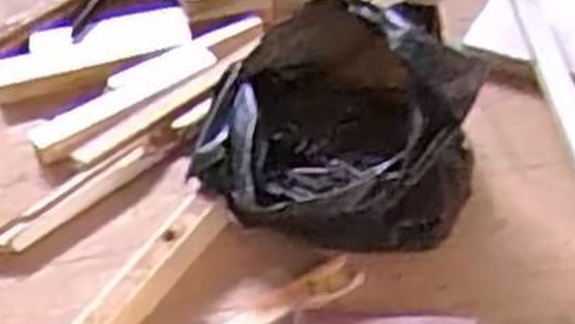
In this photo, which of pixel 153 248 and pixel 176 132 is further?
pixel 176 132

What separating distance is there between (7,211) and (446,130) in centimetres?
28.9

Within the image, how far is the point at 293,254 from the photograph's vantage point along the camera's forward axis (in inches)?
24.26

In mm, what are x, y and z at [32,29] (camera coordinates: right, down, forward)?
(-185, -97, 752)

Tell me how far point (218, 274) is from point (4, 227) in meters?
0.143

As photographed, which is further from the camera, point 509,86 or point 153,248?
point 509,86

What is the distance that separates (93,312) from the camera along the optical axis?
0.580 meters

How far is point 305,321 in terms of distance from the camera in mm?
576

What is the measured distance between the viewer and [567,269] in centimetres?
59.3

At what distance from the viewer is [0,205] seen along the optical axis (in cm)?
67.2

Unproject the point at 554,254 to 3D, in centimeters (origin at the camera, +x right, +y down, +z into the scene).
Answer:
(15.9, 5.5, 60.1)

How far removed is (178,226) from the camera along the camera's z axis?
0.616 meters

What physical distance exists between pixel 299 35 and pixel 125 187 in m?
0.151

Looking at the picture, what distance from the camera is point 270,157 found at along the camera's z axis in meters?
0.661

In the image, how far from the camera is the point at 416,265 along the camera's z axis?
608mm

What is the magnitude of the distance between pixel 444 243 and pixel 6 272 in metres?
0.269

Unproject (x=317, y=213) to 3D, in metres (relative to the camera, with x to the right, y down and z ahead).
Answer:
(0.018, 0.031, 0.602)

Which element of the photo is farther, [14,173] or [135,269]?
[14,173]

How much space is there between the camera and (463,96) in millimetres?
580

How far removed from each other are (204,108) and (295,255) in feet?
0.440

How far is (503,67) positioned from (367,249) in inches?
6.82
